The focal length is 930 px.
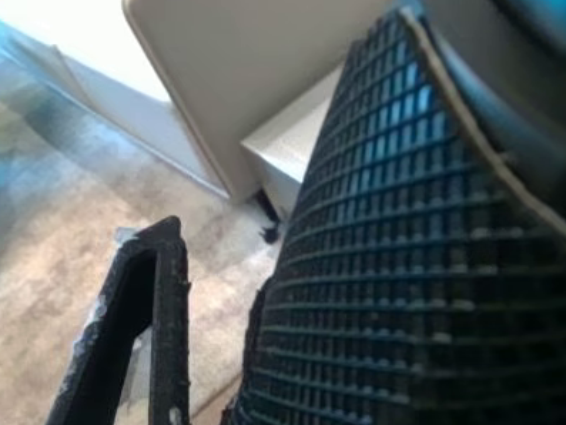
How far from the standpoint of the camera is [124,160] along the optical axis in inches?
108.82

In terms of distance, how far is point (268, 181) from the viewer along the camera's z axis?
6.478 ft

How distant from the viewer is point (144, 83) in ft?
6.764

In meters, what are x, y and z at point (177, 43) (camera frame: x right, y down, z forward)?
(-0.211, -0.328, 1.820)

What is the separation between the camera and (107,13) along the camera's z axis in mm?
2423

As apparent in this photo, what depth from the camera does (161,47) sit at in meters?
1.804

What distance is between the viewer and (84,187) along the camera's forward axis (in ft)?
8.986

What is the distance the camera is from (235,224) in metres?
2.262

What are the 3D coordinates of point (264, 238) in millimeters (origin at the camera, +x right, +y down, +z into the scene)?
(-47, 63, 2118)

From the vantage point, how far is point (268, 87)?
6.449 ft

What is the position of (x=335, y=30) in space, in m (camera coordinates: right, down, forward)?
(0.105, -0.380, 2.004)

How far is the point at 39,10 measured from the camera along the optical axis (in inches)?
107.84
